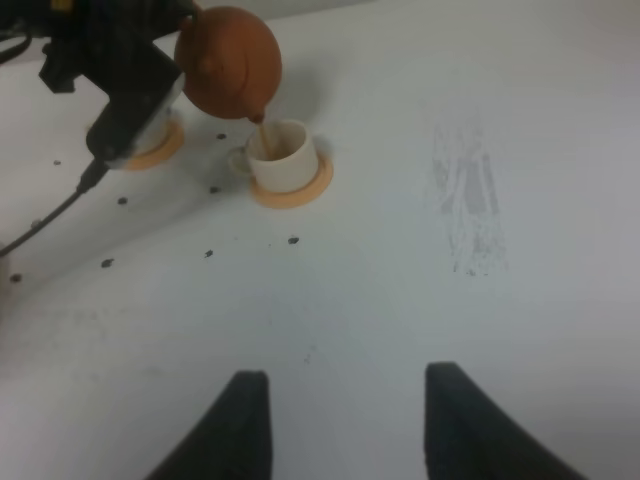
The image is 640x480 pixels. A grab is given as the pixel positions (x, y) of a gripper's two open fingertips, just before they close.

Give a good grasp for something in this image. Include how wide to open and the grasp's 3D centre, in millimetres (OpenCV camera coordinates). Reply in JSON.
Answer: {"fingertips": [[244, 194], [329, 144]], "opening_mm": 86, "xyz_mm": [-25, -63, 509]}

